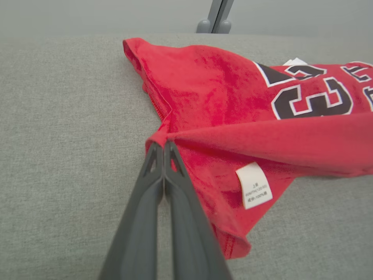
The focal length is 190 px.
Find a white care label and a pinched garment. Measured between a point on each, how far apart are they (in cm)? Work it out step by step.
White care label: at (254, 186), depth ≈ 14.7 cm
Pinched garment: at (215, 85), depth ≈ 21.8 cm
Gap in the image plane ≈ 9.7 cm
Depth gap = 21.8 − 14.7 = 7.1 cm
Distance = √(gap in the image plane² + depth gap²) = √(9.7² + 7.1²) = 12.0 cm
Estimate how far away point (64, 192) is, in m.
0.164
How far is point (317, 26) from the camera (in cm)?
63.0
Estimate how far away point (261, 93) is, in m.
0.198
